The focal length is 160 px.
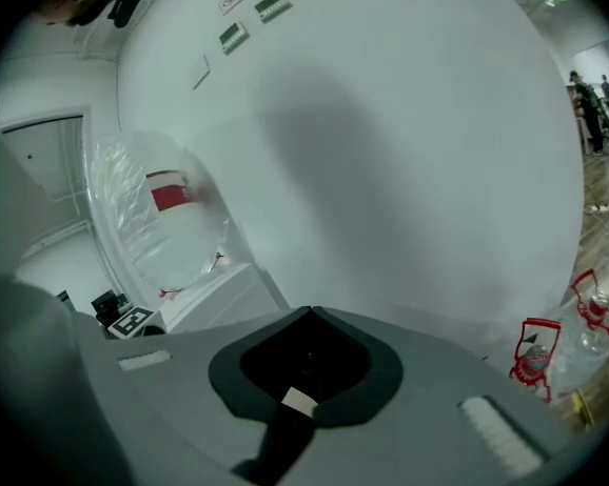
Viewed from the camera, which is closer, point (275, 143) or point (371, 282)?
point (275, 143)

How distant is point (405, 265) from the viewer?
311 millimetres

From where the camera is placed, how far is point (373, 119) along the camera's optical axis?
0.217 meters

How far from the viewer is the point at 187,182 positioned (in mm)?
355

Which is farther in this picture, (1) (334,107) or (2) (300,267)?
(2) (300,267)

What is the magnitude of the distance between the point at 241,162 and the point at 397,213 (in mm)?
371

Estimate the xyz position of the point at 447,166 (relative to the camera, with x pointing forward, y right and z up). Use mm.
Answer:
(200, 251, 132)

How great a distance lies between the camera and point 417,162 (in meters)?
0.220

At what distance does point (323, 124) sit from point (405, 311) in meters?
0.482

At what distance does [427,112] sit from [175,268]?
24.05 inches

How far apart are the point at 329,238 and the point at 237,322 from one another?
29.4 centimetres

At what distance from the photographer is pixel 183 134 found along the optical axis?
0.378 m

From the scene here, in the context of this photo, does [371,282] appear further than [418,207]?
Yes

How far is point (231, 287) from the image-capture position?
1.196 feet

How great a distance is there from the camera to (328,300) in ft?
1.435

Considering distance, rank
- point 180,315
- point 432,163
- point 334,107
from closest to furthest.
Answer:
point 432,163 < point 334,107 < point 180,315

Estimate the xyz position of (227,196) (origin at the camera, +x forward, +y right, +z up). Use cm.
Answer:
(41.2, -21.8, 12.8)

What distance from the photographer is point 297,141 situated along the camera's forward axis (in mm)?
284

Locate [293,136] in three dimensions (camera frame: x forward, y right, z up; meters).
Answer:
(0.282, -0.025, 0.216)

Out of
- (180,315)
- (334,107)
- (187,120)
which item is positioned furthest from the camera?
(187,120)

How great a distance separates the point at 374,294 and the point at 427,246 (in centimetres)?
17.2

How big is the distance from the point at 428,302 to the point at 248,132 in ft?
1.977

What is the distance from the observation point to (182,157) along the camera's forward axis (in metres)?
0.366
